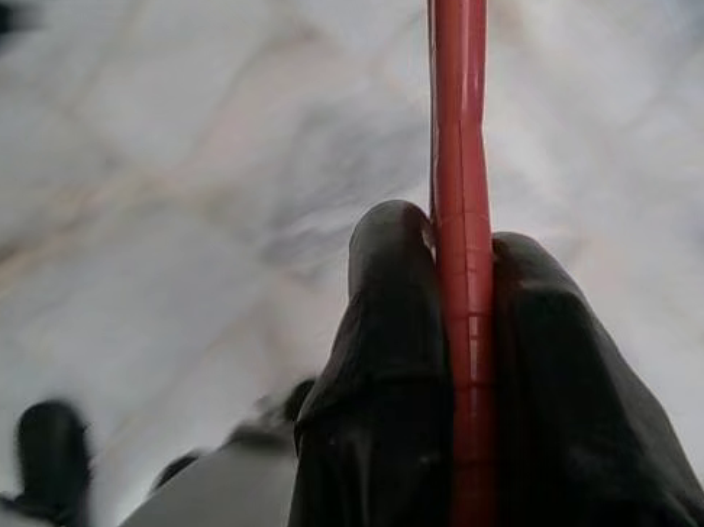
how far apart the point at x=613, y=206 and the point at x=575, y=146
Answer in cm. A rough figure will do. Digits only. 8
how far is it the point at x=397, y=133 to the point at x=239, y=112
Answer in cm. A rough figure will do. Digits only. 18
Please determine how far apart the point at x=404, y=39 and the point at x=494, y=477 are. Answer in cm. A rough figure will do. Digits only. 66
I'd like the distance from the camera to the point at x=513, y=300. Answer in cm. A rough figure will do. Digits only. 7
